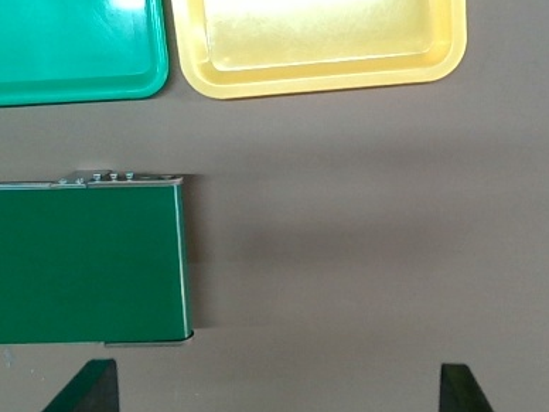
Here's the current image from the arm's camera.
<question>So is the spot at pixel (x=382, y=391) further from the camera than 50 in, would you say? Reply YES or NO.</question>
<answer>NO.</answer>
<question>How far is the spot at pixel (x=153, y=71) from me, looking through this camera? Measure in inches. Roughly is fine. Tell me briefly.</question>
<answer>Roughly 20 in from the viewpoint.</answer>
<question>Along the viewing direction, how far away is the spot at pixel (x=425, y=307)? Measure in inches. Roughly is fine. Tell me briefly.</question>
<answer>Estimated at 23 in.</answer>
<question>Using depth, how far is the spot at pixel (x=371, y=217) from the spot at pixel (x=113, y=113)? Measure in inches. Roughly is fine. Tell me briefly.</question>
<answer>Around 11 in, point to point.</answer>
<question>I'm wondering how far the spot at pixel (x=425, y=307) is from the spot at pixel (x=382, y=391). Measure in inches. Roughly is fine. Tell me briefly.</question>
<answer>Approximately 4 in.</answer>
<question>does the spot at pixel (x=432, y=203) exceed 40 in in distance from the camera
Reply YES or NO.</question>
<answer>NO.</answer>
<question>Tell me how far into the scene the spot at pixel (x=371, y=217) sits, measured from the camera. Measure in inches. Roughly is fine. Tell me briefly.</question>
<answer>22 in or so.</answer>
